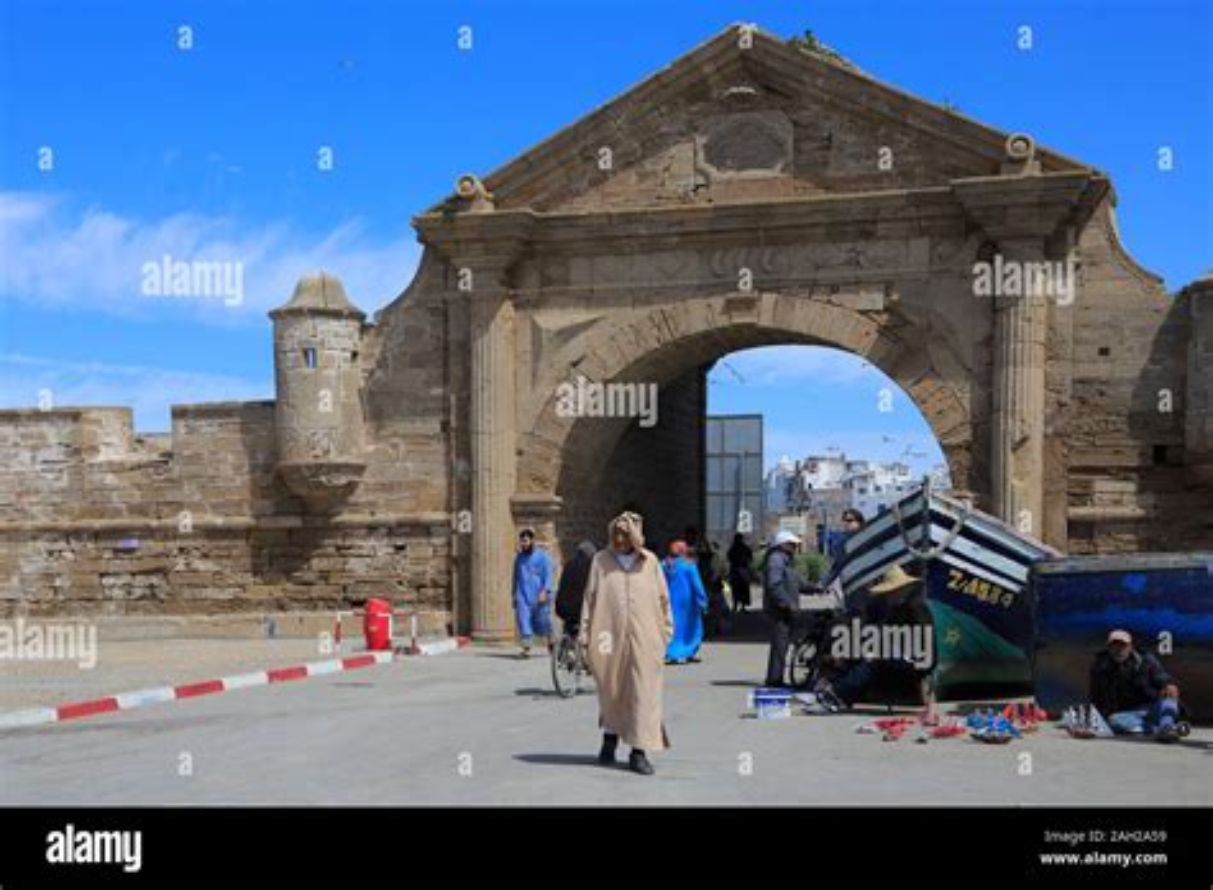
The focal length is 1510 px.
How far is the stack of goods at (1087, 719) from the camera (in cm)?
994.5
